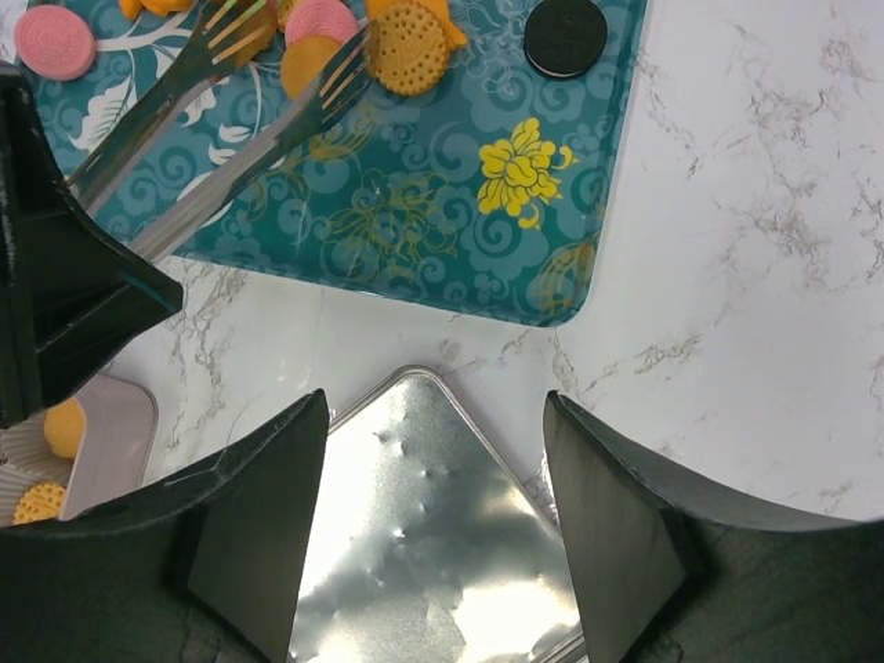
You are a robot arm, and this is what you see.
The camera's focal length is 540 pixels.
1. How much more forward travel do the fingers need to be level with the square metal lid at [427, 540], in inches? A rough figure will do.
1
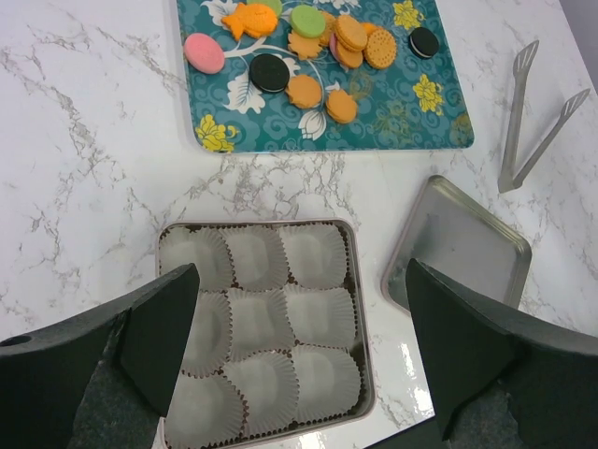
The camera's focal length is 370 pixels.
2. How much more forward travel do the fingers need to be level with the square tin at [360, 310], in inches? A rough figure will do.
3
